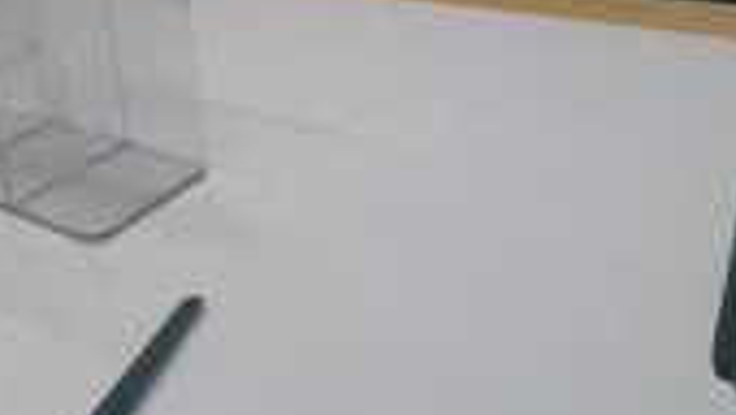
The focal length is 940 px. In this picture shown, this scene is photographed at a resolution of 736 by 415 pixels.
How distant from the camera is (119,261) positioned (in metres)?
0.283

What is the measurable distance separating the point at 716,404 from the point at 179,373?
0.406 ft

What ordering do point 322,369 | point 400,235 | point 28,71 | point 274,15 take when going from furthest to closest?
point 274,15, point 400,235, point 28,71, point 322,369

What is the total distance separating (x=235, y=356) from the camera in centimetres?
24.5

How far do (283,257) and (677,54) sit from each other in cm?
21.1

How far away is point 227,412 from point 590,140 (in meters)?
0.177

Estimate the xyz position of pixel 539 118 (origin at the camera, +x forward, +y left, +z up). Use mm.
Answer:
(362, -60, 33)

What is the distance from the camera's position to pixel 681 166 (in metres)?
0.331

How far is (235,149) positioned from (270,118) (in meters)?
0.028

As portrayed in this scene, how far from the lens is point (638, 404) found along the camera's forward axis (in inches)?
9.17

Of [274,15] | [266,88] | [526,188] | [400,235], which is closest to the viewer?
[400,235]

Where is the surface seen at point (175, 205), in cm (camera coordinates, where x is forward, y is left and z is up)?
(31.2, 6.5, 0.1)

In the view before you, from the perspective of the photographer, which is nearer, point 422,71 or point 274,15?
point 422,71

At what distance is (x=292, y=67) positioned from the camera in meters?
0.414

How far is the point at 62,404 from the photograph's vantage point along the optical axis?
22.8 centimetres

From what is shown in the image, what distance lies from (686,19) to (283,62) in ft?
0.664

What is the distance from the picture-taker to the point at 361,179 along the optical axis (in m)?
0.326

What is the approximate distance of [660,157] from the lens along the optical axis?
0.335 m

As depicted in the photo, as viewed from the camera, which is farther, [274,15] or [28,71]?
[274,15]

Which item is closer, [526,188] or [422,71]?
[526,188]

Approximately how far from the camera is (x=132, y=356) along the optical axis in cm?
24.4

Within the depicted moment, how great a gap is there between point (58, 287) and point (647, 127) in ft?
0.691

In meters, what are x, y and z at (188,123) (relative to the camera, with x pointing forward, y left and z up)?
(0.311, 0.061, 0.028)
